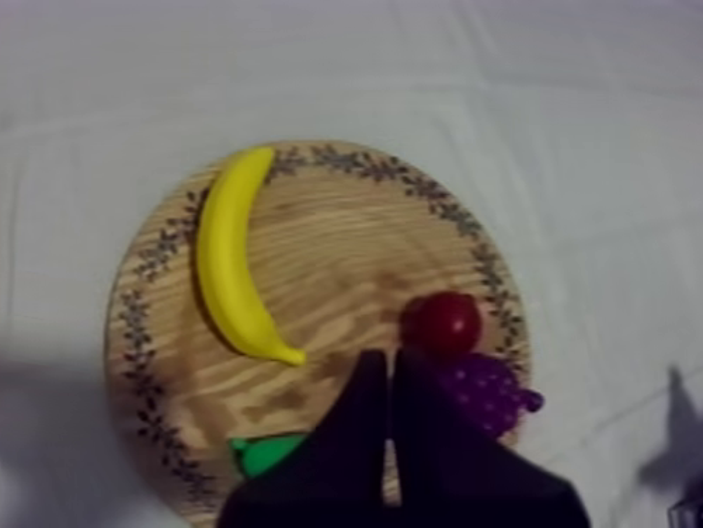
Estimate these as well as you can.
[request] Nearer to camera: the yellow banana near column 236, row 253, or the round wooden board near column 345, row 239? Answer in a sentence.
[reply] From the camera's viewpoint, the closer of the yellow banana near column 236, row 253 and the round wooden board near column 345, row 239 is the yellow banana.
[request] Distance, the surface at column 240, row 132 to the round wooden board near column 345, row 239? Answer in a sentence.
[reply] The direct distance between the surface at column 240, row 132 and the round wooden board near column 345, row 239 works out to 122 millimetres.
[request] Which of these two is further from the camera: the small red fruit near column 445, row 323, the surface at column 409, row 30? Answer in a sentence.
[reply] In this photo, of the small red fruit near column 445, row 323 and the surface at column 409, row 30, the more distant one is the surface at column 409, row 30.
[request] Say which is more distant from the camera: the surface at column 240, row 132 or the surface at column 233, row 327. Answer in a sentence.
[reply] Measured from the camera, the farther of the surface at column 240, row 132 and the surface at column 233, row 327 is the surface at column 240, row 132.
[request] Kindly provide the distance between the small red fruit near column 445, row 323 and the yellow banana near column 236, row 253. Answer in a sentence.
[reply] The small red fruit near column 445, row 323 and the yellow banana near column 236, row 253 are 154 millimetres apart.
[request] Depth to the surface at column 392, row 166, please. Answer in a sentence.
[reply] The surface at column 392, row 166 is at a depth of 445 millimetres.
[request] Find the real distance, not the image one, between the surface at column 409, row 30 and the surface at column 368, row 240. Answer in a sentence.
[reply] The segment joining the surface at column 409, row 30 and the surface at column 368, row 240 has a length of 245 millimetres.
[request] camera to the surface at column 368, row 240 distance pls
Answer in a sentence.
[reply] The z-distance from the camera to the surface at column 368, row 240 is 428 millimetres.
